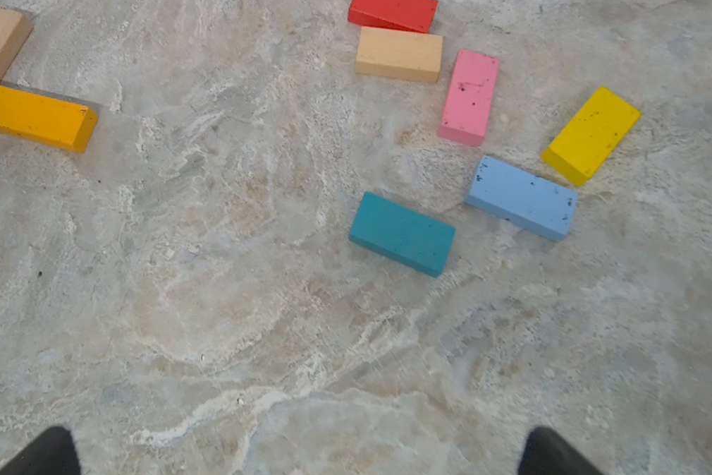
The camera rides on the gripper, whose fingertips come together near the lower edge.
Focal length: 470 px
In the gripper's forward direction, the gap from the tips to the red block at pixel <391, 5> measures 312 mm.
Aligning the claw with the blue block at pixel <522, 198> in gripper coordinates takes 135 mm right and 53 mm down.
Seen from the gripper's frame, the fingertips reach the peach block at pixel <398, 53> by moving 65 mm right, 14 mm up and 281 mm forward.
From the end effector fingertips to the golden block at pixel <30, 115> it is 324 mm.
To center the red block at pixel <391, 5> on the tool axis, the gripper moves 63 mm right and 40 mm up.
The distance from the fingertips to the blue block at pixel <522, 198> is 248 mm.
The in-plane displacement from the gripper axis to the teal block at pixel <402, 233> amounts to 59 mm right and 70 mm down.
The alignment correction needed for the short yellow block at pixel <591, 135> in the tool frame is 185 mm right and 24 mm down.
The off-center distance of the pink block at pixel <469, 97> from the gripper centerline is 111 mm right.
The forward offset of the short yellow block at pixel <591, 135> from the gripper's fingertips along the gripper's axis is 229 mm.
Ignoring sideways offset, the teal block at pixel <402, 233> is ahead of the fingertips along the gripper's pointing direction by 188 mm.
